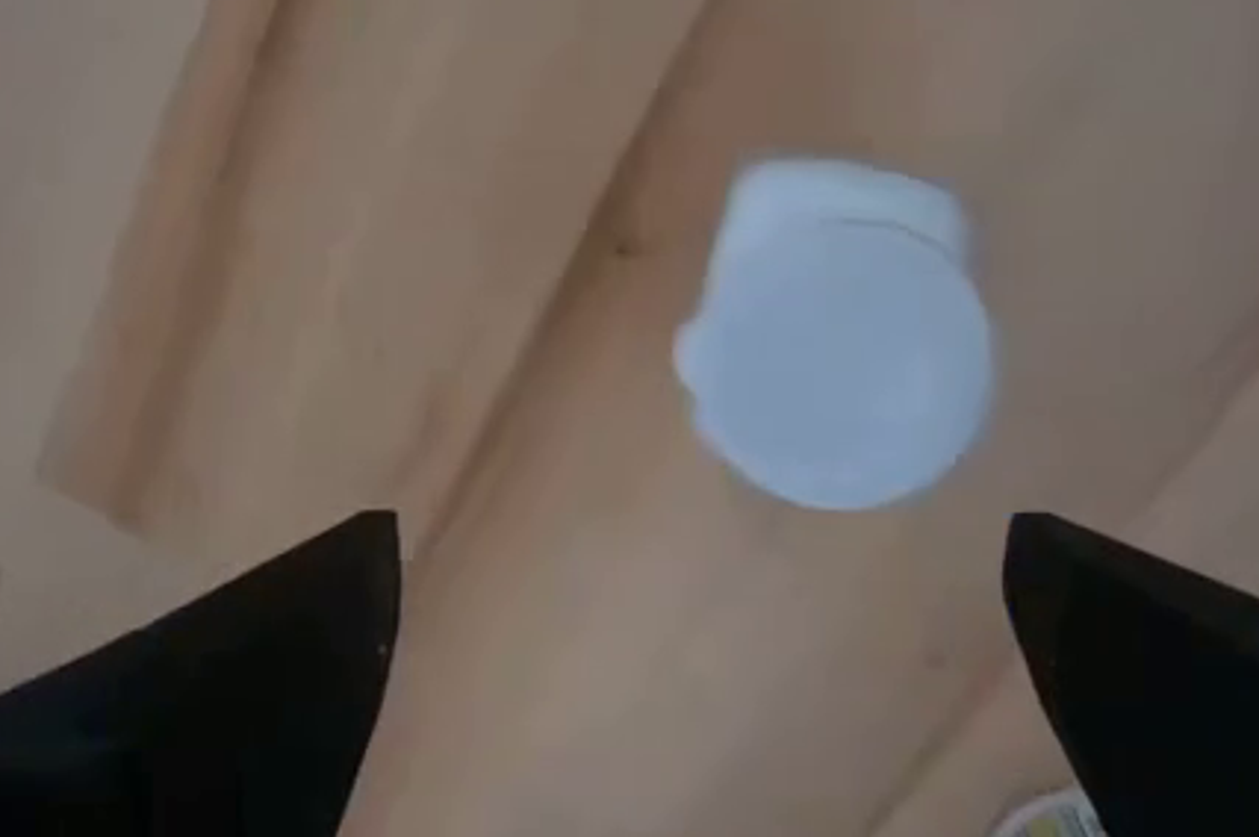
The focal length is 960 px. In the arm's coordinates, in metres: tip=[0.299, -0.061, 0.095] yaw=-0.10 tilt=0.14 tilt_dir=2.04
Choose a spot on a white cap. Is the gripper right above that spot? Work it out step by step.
White cap: pixel (838, 337)
Where the gripper would land: (718, 489)
Gap right in the image ≈ 0.015 m
Gap up in the image ≈ 0.022 m
Image right, in the arm's axes = (cos(yaw), sin(yaw)) = (cos(-0.10), sin(-0.10)) = (0.995, -0.100)
Image up, in the arm's axes = (-sin(yaw), cos(yaw)) = (0.100, 0.995)
Move = gap right × image right + gap up × image up = 0.015 × (0.995, -0.100) + 0.022 × (0.100, 0.995) = (0.017, 0.020) m
Goal = tip + move = (0.299, -0.061) + (0.017, 0.020) = (0.316, -0.041) m
Length of the move = √(0.017² + 0.020²) = 0.026 m
Lined up (within 0.02 m)? 0.026 ≥ 0.02, so no
